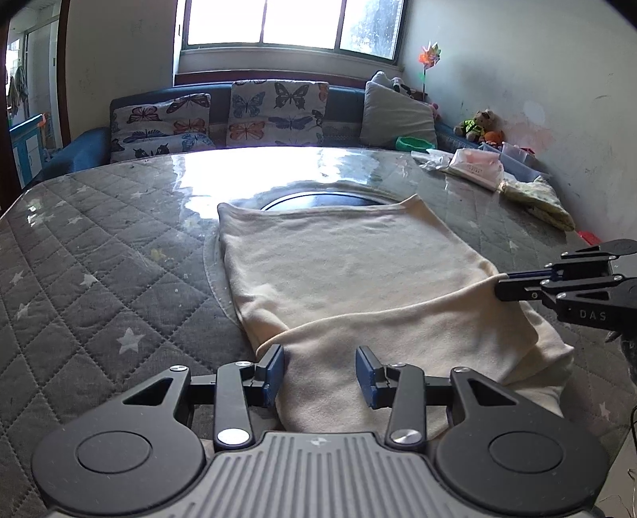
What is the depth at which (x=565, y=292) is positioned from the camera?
0.152m

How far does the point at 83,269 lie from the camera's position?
0.230 metres

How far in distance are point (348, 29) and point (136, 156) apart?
2.286m

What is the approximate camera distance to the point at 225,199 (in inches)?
14.23

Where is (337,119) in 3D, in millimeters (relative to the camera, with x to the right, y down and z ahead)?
(110, -1084, 1785)

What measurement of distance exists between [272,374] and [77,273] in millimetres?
257

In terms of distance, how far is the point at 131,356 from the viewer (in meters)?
0.176

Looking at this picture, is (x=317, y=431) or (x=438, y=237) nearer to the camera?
(x=317, y=431)

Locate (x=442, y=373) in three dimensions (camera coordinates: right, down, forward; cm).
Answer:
(7.9, 6.0, 17.4)

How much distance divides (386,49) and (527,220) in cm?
286.3

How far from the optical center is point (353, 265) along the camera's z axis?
0.287m

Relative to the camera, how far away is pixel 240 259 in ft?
0.869

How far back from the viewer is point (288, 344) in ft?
0.575

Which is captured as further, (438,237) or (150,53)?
(150,53)

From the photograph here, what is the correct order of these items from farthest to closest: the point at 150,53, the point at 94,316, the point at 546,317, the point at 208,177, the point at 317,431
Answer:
the point at 150,53, the point at 208,177, the point at 546,317, the point at 94,316, the point at 317,431

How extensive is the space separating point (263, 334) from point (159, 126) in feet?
5.506

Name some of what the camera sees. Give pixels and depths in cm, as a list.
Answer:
- grey quilted table cover (99,271): 23.2 cm
- cream garment (350,279): 27.0 cm
- dark round inset (318,199): 39.3 cm

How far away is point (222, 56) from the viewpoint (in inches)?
70.01
